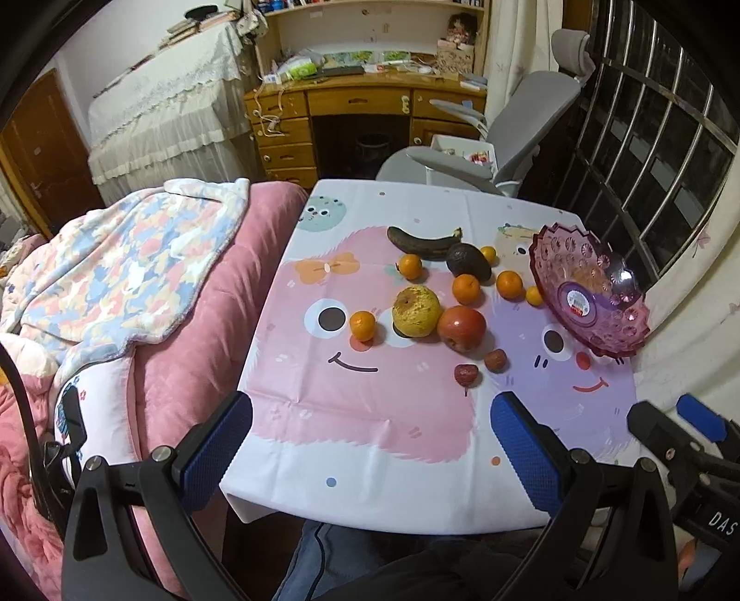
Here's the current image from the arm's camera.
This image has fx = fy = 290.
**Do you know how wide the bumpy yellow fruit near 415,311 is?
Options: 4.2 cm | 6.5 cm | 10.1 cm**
6.5 cm

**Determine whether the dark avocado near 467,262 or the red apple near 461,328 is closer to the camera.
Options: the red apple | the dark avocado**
the red apple

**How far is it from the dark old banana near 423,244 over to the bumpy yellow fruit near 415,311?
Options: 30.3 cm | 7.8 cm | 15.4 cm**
15.4 cm

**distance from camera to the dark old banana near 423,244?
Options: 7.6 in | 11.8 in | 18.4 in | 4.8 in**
18.4 in

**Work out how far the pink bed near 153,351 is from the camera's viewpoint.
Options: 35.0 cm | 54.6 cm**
54.6 cm

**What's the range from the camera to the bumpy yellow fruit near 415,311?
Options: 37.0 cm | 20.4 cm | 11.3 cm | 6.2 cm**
37.0 cm

